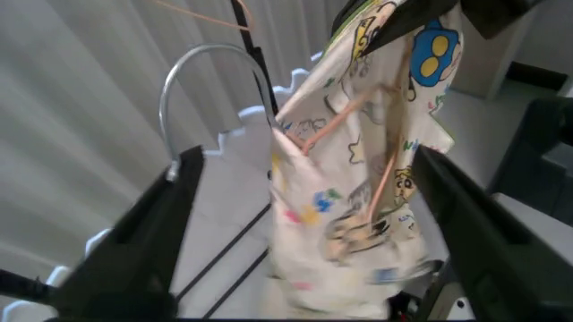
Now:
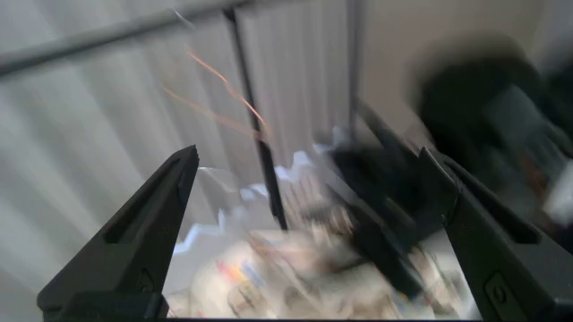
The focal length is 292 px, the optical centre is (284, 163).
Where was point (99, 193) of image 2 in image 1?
[86, 119]
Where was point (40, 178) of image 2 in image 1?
[16, 105]
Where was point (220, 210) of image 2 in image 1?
[217, 129]
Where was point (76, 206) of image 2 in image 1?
[65, 133]
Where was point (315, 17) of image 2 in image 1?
out of view
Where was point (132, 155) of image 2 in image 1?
[111, 74]
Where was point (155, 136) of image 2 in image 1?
[132, 51]
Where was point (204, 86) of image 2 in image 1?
out of view
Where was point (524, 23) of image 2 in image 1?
out of view
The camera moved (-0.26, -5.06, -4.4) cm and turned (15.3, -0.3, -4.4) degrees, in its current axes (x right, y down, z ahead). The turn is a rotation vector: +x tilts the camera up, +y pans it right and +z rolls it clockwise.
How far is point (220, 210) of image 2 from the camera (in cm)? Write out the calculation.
Match in image 1: (217, 129)
Lens distortion: small
Without the rotation = (217, 129) rotated by (-15.3, 0.3, 4.4) degrees = (218, 202)
Shift in y = 202 - 210 = -8 px, too small to triangulate
Depth ~ 160.0 cm
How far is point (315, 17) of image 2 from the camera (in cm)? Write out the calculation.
Match in image 1: out of view, so can't triangulate
Depth ~ 149.8 cm
